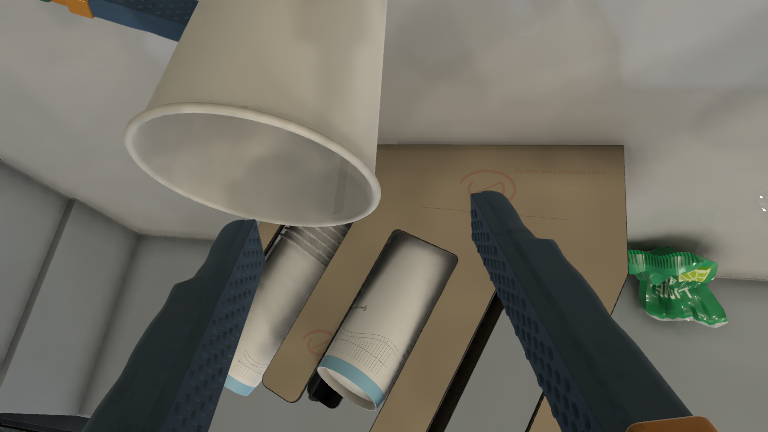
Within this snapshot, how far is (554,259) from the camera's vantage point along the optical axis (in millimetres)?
120

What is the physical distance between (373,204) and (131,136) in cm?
8.6

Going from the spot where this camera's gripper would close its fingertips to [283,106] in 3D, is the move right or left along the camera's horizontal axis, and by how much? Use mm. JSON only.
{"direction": "left", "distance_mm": 24}

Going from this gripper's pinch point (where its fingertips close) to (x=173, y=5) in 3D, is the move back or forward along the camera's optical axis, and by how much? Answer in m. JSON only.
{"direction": "forward", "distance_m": 0.076}

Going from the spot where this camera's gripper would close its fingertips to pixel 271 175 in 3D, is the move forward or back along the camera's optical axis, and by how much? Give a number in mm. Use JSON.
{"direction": "forward", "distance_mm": 62}

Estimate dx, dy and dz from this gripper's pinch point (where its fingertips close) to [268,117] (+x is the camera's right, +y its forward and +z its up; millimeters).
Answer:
(-27, -25, 32)

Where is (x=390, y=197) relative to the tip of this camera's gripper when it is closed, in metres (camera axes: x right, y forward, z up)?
(0.012, 0.285, 0.021)

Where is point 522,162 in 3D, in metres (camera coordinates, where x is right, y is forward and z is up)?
(0.121, 0.437, 0.047)

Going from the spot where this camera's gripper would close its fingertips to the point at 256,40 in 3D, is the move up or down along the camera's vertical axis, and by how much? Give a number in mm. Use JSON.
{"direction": "up", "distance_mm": 59}

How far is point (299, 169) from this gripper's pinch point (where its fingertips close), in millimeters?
76

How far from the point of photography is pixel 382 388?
0.386 meters

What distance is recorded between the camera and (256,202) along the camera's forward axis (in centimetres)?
22.5

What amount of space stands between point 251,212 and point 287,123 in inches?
3.48

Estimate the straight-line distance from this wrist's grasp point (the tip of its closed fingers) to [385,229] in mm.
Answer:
274

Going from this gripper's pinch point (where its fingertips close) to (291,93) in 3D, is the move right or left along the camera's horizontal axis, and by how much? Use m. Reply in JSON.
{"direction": "left", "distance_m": 0.022}

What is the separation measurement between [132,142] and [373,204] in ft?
0.283

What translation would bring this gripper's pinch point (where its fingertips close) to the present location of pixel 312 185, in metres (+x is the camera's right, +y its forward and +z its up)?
(-0.026, 0.059, 0.018)

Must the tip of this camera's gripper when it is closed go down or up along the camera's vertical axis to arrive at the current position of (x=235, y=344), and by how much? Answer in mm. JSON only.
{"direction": "down", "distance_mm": 29}

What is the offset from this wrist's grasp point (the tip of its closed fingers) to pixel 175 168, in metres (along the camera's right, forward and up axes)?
(-0.079, 0.035, 0.023)

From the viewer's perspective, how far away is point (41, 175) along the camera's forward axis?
69.0cm
